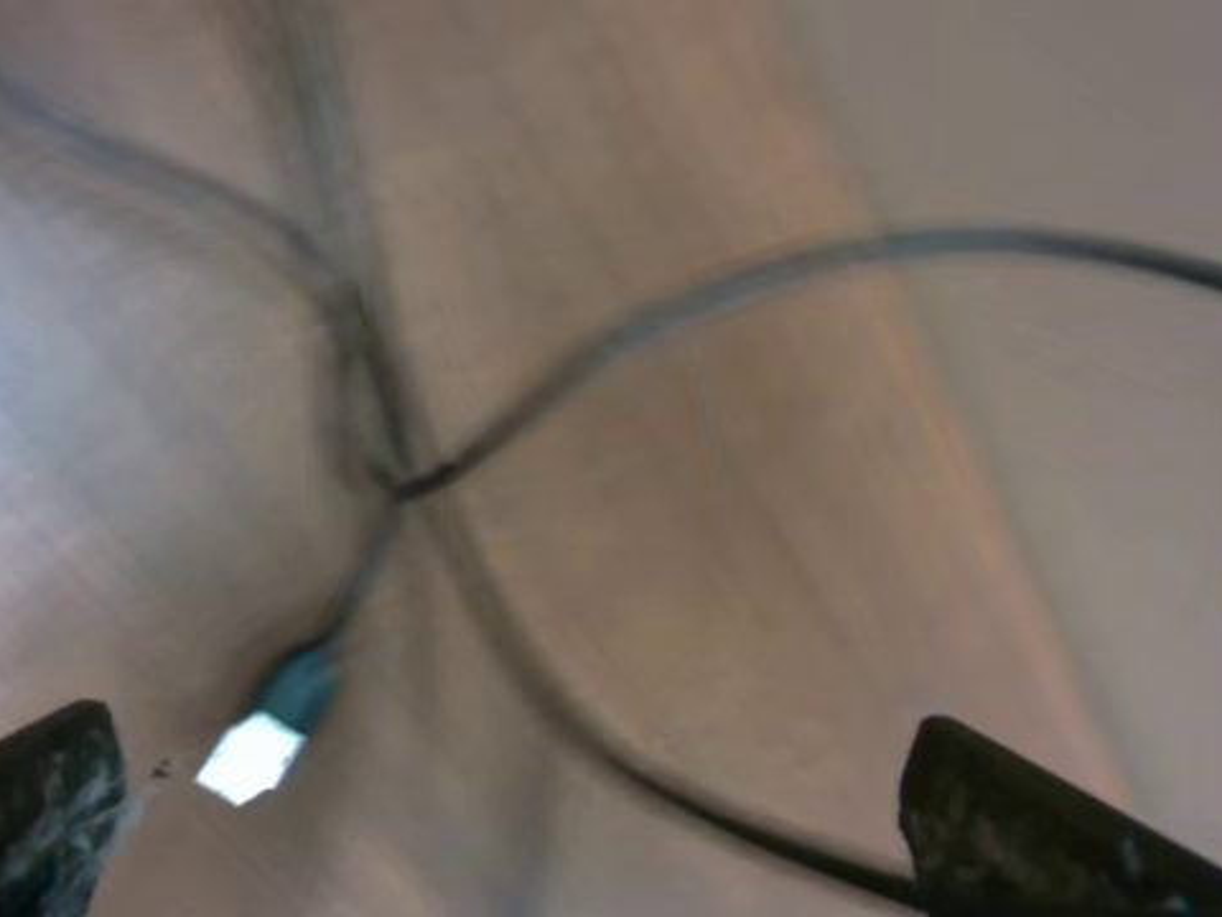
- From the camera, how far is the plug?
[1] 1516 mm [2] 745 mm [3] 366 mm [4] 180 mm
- [4]
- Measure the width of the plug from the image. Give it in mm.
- 15 mm.
